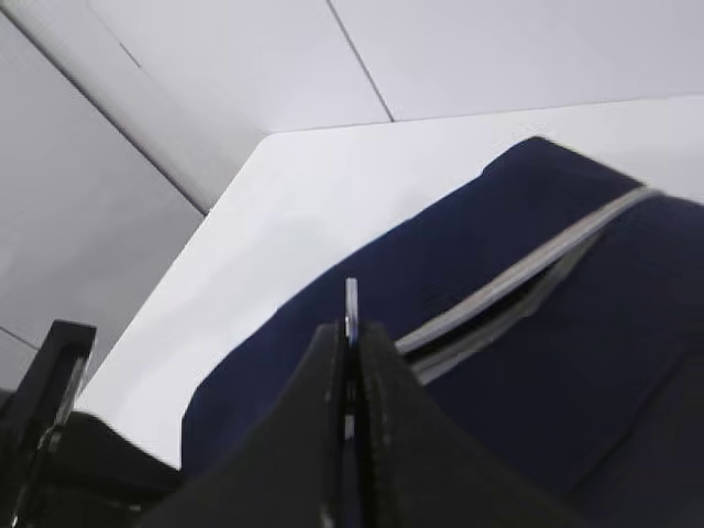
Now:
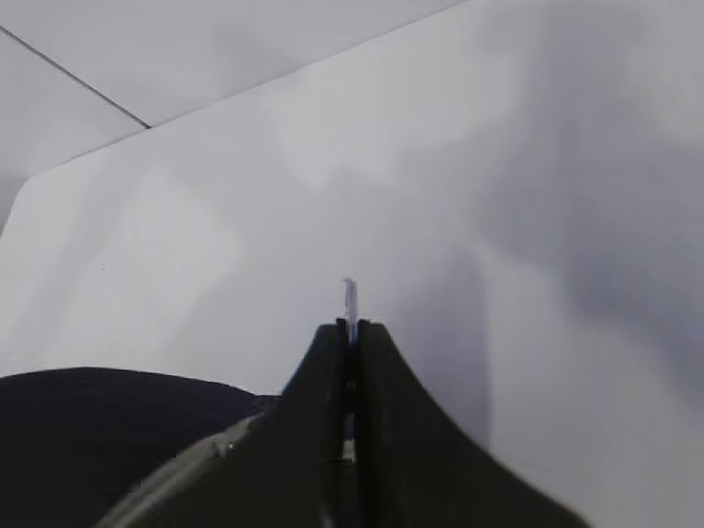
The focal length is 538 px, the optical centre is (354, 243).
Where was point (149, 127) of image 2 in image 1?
[394, 120]
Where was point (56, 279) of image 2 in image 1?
[286, 214]
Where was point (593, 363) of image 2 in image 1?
out of view
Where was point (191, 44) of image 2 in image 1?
[472, 65]
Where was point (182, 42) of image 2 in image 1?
[465, 62]
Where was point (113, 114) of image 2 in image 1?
[372, 103]
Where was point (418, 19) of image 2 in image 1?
[676, 95]
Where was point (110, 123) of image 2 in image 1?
[364, 109]
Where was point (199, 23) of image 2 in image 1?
[488, 51]
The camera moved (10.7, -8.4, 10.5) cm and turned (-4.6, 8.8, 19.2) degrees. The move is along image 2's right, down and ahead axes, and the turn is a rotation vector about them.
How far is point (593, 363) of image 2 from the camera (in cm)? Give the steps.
In image 1: out of view, so can't triangulate
Depth: about 26.8 cm
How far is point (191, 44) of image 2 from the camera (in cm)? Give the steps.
In image 1: (472, 65)
Lens distortion: small
With the camera's turn undone = (472, 65) rotated by (4.6, -8.8, -19.2) degrees = (318, 3)
Disparity in x = 318 - 191 = 127 px
Pixels from centre = 318 - 354 = -36 px
Depth = (focal length * move right - pixels from centre * move ahead) / disparity = (538 * 10.7 - (-36) * 10.5) / 127 = (5756.6 - (-378)) / 127 = 6134.6 / 127 = 48.3 cm
